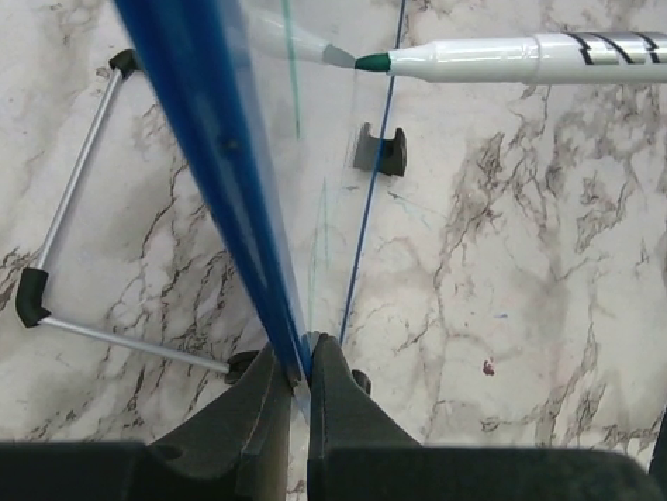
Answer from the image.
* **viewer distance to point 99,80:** 291 mm
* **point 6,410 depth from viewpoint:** 231 mm
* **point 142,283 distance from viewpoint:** 268 mm
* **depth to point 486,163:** 381 mm
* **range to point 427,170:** 359 mm
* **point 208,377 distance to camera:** 267 mm
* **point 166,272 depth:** 275 mm
